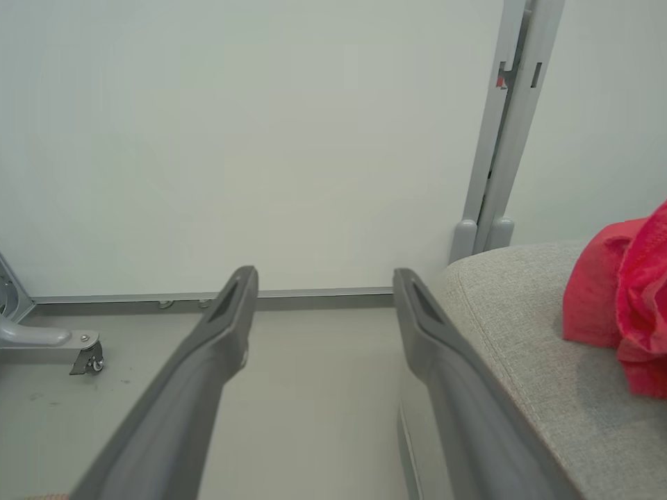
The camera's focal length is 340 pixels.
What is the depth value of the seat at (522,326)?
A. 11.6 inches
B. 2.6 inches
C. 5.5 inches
A.

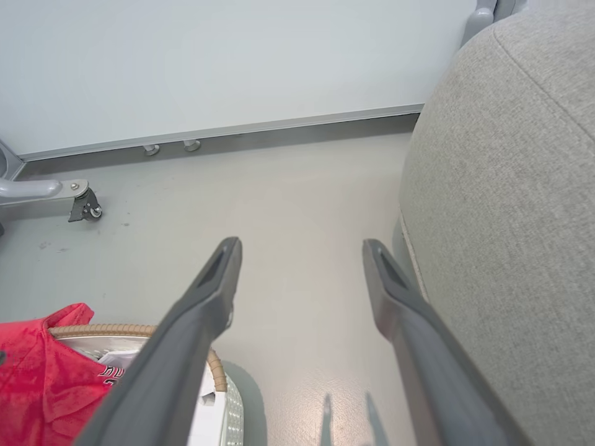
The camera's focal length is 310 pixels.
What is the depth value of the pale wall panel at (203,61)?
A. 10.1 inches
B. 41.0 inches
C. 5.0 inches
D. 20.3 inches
D.

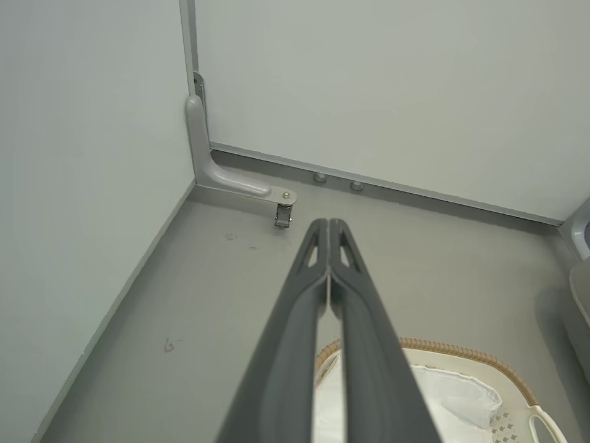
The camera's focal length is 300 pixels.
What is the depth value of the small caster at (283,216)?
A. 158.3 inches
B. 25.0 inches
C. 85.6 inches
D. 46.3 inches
B.

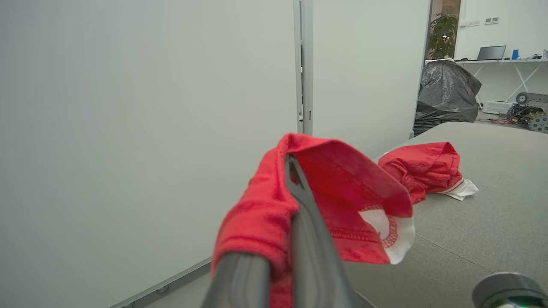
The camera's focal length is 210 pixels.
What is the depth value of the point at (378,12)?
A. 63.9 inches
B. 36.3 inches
B.

